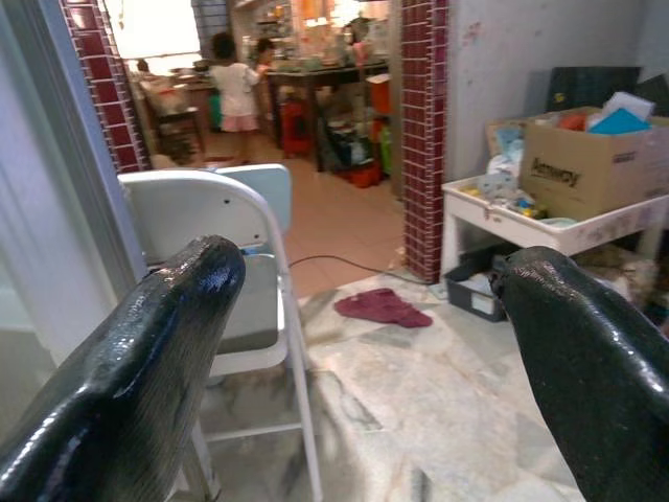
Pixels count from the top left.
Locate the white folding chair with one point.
(257, 305)
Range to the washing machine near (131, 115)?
I can't find the washing machine in this picture.
